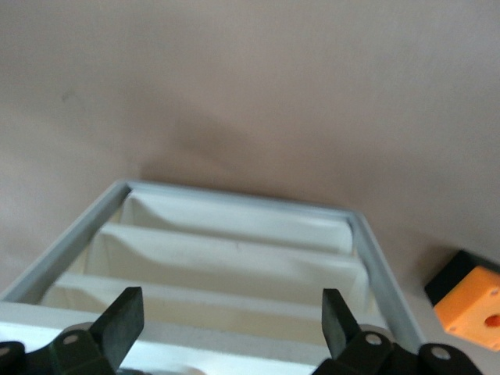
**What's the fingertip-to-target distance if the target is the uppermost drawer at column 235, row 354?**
0.025 m

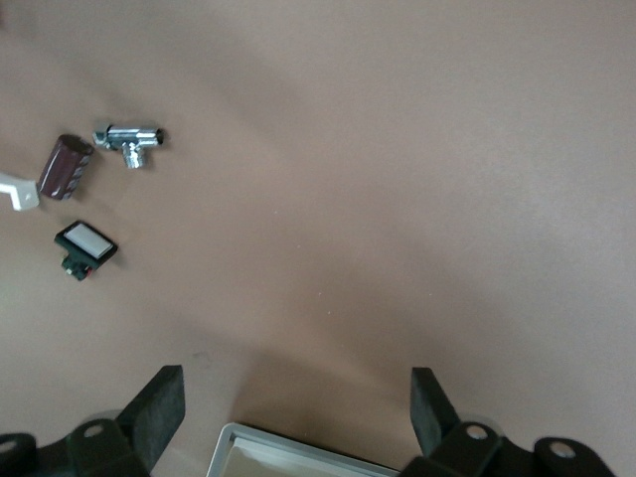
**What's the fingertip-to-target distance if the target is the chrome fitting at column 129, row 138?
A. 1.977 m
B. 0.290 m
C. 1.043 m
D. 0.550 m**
B.

